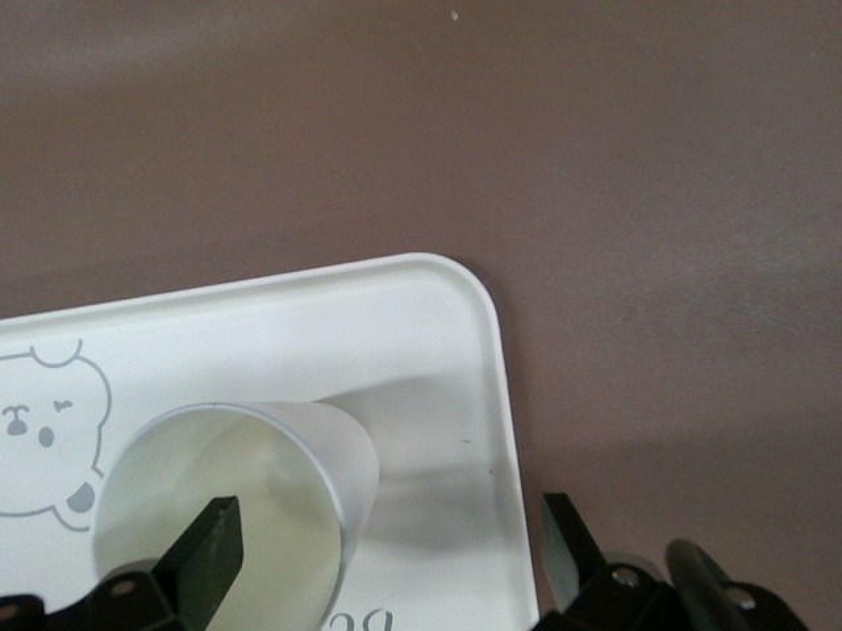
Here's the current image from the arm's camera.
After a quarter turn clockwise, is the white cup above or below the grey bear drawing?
below
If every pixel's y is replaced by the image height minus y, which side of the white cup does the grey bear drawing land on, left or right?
left
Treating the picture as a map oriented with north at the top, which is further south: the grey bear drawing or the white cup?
the white cup
